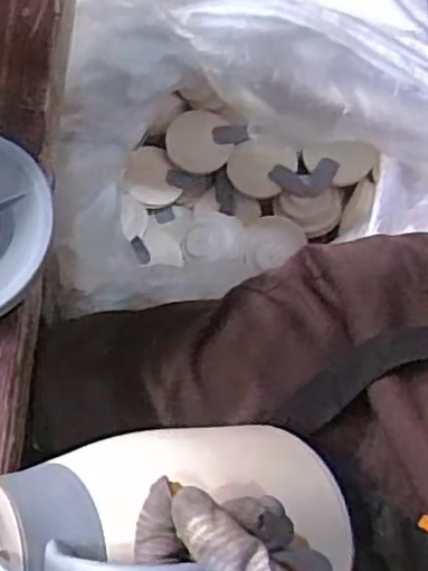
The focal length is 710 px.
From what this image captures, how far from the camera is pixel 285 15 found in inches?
27.00

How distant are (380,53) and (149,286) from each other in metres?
0.33

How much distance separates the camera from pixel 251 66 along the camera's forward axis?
665 millimetres

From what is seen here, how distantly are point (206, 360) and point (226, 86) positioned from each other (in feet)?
0.91

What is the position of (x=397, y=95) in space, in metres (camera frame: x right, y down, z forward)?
(0.172, -0.181, 0.685)

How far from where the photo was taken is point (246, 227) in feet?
2.94

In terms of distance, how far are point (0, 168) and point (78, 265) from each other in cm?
25.3

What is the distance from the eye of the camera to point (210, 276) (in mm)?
759

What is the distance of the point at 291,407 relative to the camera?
0.53 m

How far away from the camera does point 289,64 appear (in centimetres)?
67.9

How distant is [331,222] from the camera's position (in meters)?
0.91

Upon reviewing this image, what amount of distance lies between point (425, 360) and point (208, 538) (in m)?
0.21

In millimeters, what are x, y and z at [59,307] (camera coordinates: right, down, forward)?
(-151, 22, 686)

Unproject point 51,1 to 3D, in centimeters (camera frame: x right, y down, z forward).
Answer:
(-13.1, -23.1, 54.8)

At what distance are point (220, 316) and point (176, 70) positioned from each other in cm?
27.8

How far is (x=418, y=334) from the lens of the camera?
1.608 feet

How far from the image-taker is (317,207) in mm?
908

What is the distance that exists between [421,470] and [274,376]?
12.1cm
